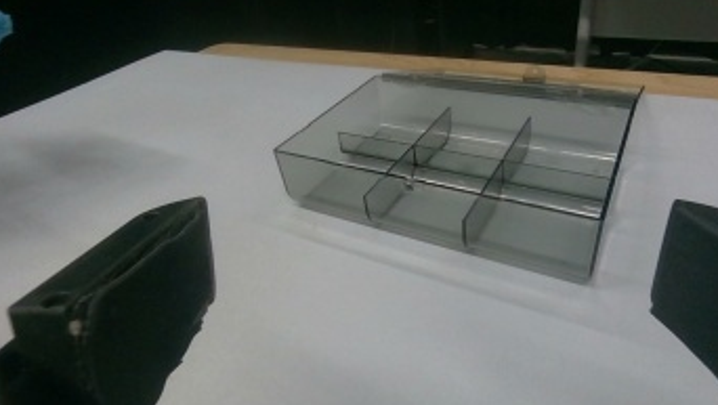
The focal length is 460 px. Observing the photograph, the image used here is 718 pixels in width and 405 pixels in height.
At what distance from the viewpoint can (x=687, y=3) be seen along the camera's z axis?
135.7 cm

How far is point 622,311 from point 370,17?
1.56m

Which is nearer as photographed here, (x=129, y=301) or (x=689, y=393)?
(x=129, y=301)

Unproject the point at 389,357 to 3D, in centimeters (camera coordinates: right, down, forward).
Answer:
(1.3, 6.7, 19.7)

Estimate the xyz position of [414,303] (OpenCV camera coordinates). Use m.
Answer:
(0.027, 0.048, 0.219)

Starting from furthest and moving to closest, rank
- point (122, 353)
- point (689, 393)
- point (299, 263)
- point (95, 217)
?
point (95, 217), point (299, 263), point (689, 393), point (122, 353)

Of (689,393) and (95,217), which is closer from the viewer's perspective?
(689,393)

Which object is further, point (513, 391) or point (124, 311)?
point (513, 391)

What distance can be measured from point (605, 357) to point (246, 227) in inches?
8.17

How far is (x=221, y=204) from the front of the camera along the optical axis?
31.6 centimetres

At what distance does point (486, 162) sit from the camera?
29.3 cm

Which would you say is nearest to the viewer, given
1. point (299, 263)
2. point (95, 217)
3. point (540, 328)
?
point (540, 328)

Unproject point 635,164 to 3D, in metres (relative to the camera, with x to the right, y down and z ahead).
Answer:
(0.176, -0.024, 0.280)

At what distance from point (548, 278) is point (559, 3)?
1999 millimetres

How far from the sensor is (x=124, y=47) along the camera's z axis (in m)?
0.87

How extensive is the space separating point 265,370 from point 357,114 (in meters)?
0.19

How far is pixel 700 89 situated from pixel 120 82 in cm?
62.5

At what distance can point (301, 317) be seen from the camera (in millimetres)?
223

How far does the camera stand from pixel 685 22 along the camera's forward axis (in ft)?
4.55

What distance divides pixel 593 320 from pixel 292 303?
0.14m

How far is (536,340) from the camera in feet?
0.63

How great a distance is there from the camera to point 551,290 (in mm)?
211

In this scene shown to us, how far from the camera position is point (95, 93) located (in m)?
0.56
